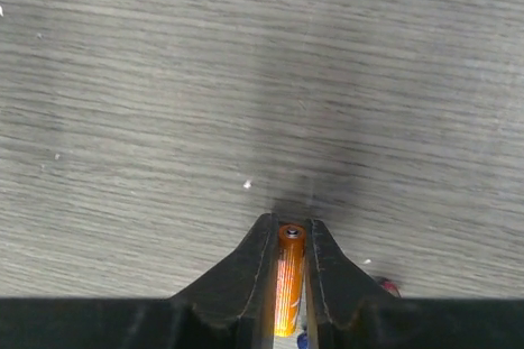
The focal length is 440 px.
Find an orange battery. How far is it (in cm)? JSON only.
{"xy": [291, 263], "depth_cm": 13.7}
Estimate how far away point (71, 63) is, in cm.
14.0
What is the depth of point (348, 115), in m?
0.132
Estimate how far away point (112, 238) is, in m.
0.167
